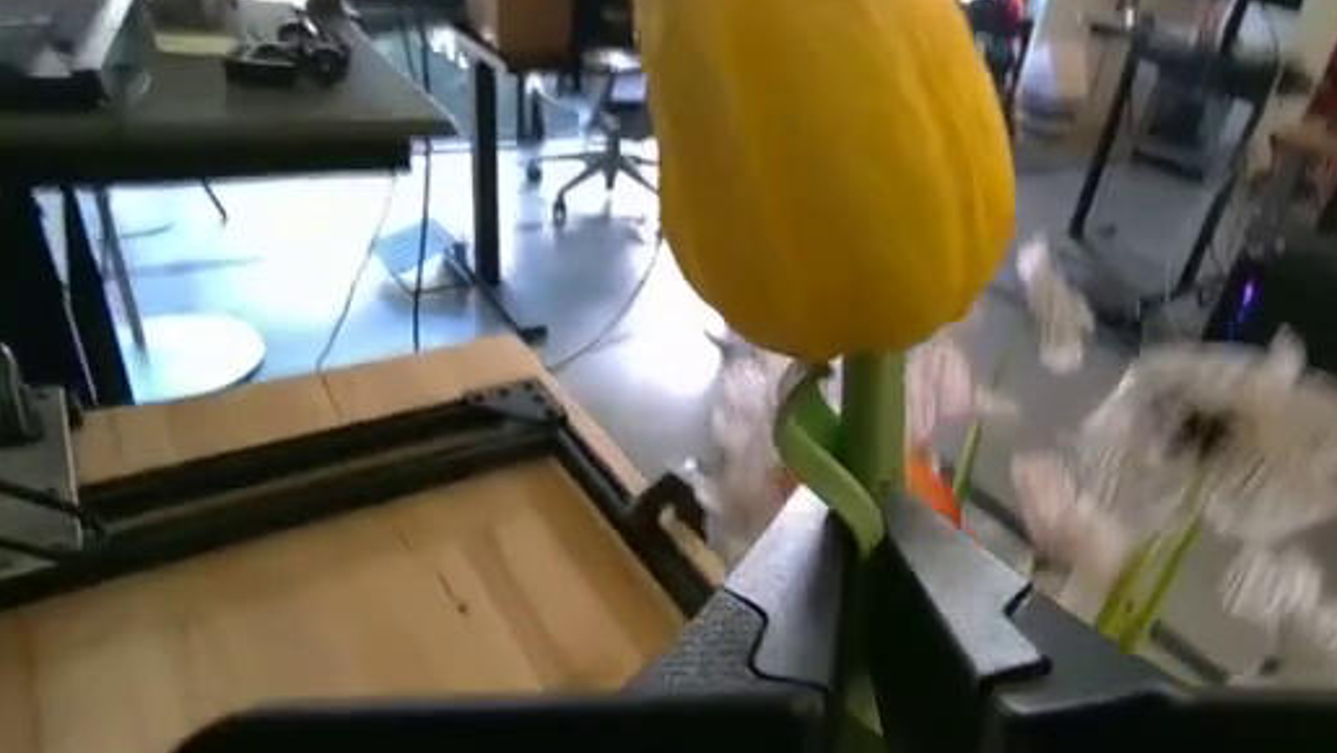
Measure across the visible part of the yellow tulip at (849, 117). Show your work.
True size: about 3.6 cm
Edges: (658, 142), (998, 98)
Size in pixels = sqrt((998 - 658)^2 + (142 - 98)^2) = 343 px
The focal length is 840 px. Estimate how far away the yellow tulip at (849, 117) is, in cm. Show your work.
Distance from the camera = focal length * true size / size in pixels = 840 * 3.6 / 343 = 8.8 cm
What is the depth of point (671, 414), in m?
2.23
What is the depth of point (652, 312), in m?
2.71
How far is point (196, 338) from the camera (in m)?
2.15
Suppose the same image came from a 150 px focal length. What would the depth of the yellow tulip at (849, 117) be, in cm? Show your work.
Distance from the camera = focal length * true size / size in pixels = 150 * 3.6 / 343 = 1.6 cm
